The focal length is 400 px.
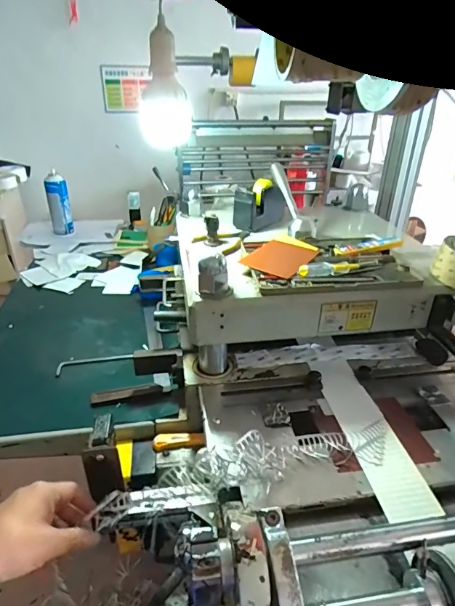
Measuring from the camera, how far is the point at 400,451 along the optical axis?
505 millimetres

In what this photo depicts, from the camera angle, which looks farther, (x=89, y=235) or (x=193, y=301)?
(x=89, y=235)

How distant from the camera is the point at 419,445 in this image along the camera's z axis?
20.41 inches

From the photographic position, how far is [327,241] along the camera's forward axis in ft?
2.441

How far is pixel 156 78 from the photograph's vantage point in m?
0.604

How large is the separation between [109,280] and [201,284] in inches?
24.24

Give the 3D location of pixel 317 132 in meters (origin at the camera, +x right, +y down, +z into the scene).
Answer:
(0.255, -0.484, 1.146)

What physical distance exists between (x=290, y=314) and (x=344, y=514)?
267mm

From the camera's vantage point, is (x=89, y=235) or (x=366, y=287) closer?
(x=366, y=287)

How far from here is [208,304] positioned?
22.10 inches

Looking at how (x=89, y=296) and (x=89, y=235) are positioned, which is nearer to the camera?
(x=89, y=296)

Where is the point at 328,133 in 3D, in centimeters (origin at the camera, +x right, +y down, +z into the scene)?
(28.5, -48.0, 114.3)

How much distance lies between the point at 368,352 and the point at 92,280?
747mm

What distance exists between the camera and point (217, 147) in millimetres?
1120

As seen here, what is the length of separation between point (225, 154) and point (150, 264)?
0.376 meters

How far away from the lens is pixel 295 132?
1.138 meters

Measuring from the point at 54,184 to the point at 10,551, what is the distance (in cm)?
120.2

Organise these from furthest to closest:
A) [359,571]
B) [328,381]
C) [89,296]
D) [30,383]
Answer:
[89,296]
[30,383]
[328,381]
[359,571]

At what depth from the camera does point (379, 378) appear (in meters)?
0.624

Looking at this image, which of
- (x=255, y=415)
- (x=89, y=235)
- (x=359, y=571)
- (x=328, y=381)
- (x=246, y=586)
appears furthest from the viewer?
(x=89, y=235)

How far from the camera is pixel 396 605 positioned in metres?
0.336

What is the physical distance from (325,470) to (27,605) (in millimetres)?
1334

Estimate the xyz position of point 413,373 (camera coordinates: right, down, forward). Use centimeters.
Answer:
(29.8, 11.3, 64.8)
